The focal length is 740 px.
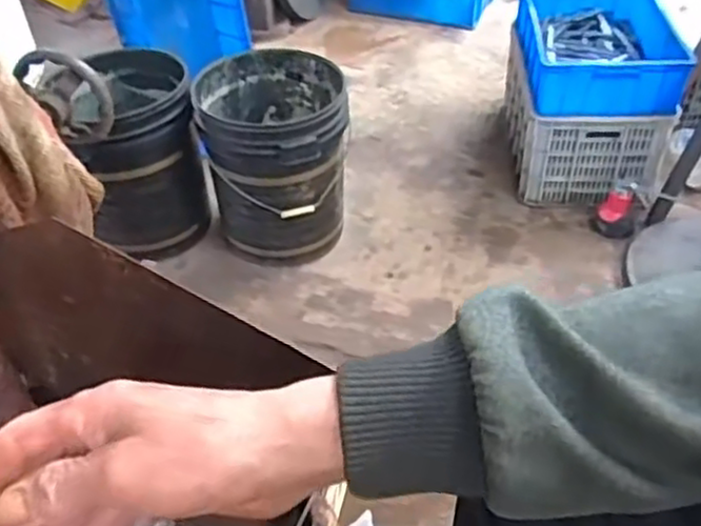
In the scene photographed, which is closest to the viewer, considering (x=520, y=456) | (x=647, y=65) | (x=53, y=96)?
(x=520, y=456)

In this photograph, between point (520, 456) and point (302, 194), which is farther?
point (302, 194)

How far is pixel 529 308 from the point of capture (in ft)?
1.02

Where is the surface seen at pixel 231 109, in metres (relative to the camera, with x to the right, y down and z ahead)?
(-0.307, -0.394, 1.892)

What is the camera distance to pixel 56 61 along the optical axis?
0.81 m

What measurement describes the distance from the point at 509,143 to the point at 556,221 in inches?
16.93

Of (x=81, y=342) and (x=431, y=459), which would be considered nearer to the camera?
(x=431, y=459)

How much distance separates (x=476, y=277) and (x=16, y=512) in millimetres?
1659

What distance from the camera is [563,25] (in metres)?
2.13

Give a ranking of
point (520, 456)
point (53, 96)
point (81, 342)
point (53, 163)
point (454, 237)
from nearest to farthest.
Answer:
point (520, 456)
point (81, 342)
point (53, 163)
point (53, 96)
point (454, 237)

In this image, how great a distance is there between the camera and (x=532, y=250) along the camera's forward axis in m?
1.90

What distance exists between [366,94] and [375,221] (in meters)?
0.66

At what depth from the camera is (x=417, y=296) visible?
1823mm

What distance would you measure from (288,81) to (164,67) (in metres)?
0.32

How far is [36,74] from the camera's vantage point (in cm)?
80.3

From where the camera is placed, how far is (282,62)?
1.88m

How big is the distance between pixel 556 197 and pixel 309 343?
842 millimetres

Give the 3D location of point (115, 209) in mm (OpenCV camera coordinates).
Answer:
(-563, -127, 1761)

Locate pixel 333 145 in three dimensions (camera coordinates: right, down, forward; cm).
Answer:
(-4.0, -27.1, 170.0)

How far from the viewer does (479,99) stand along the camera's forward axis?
98.74 inches

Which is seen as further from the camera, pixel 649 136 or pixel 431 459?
pixel 649 136

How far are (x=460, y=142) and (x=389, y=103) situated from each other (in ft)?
1.03

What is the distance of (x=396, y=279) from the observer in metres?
1.86
